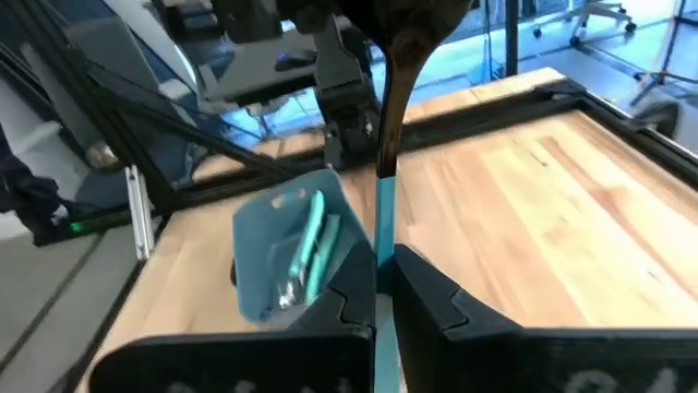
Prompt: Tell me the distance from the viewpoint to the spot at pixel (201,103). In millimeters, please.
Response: Its depth is about 2127 mm.

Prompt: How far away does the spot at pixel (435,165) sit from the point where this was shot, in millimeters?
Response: 552 mm.

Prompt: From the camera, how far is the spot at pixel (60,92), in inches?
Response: I'd say 63.5 in.

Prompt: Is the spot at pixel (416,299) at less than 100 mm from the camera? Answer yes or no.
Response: Yes.

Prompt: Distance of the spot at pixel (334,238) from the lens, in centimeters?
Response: Depth: 45.8 cm.

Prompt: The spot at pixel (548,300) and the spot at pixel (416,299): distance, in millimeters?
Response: About 324 mm apart.

